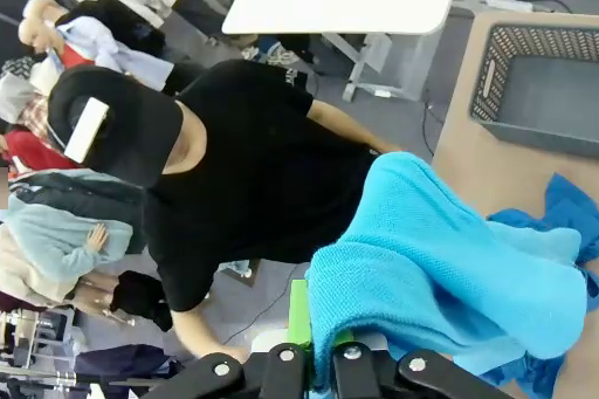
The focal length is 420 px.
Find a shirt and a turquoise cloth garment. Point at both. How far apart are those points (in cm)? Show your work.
Shirt: at (273, 191), depth ~ 88.4 cm
Turquoise cloth garment: at (49, 234), depth ~ 164.0 cm
Difference across the image ~ 110.3 cm
Depth difference = 164.0 - 88.4 = 75.6 cm
Straight-line distance = sqrt(difference across the image**2 + depth difference**2) = sqrt(110.3**2 + 75.6**2) = 133.7 cm
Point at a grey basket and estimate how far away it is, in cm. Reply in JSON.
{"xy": [551, 90], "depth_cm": 77.4}
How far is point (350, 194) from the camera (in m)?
0.995
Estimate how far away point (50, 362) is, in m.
4.135
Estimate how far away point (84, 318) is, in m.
4.436
